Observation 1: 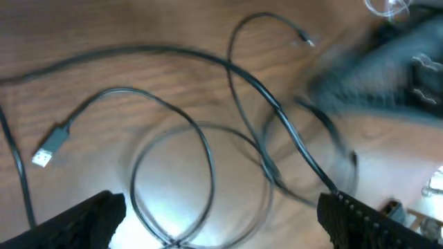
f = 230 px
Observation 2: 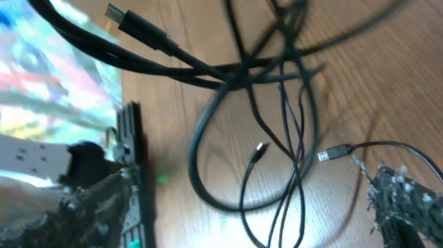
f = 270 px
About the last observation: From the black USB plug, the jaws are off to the left as seen in the photo.
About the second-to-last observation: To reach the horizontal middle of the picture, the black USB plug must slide right.
